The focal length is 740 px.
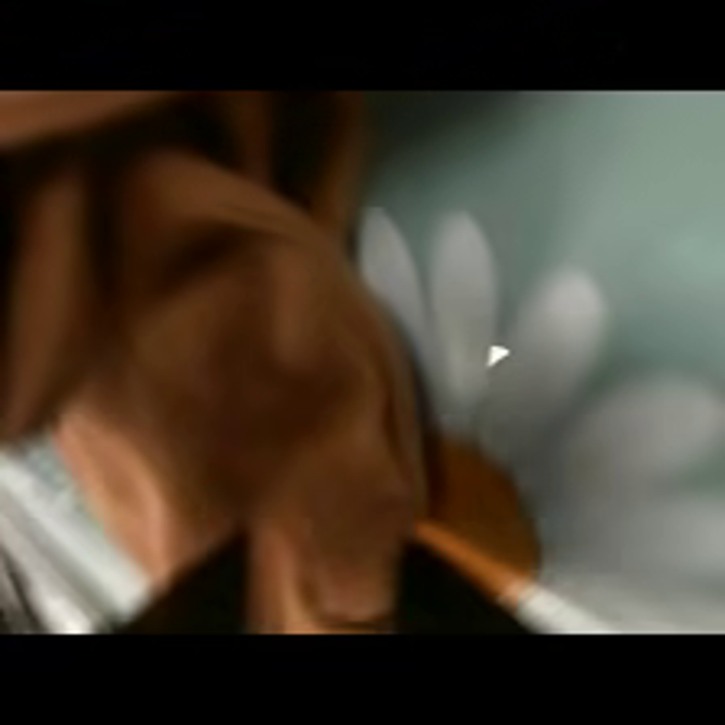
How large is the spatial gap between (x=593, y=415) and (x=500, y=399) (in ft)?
0.062

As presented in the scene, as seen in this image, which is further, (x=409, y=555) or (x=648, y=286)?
(x=409, y=555)

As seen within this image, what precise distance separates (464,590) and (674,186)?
0.087m

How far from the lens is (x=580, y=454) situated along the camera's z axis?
0.424ft

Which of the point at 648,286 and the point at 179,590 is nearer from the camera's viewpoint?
the point at 648,286

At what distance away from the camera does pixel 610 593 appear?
136mm

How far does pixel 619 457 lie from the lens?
0.399 ft

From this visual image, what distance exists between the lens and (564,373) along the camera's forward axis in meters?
0.124

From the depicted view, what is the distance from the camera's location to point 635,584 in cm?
13.0

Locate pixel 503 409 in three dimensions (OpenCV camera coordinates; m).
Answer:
(0.035, 0.001, 0.138)

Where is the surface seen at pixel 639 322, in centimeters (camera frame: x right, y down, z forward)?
(4.7, -1.2, 10.9)

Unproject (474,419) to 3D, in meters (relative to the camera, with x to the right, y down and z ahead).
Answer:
(0.031, 0.003, 0.145)

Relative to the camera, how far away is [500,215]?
118mm

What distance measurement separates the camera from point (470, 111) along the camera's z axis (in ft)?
0.378

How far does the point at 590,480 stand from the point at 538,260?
4.1 centimetres

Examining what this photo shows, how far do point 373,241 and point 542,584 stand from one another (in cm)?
7.7

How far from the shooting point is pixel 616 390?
11.8 centimetres

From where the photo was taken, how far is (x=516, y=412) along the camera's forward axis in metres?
0.136

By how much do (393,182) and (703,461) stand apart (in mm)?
69
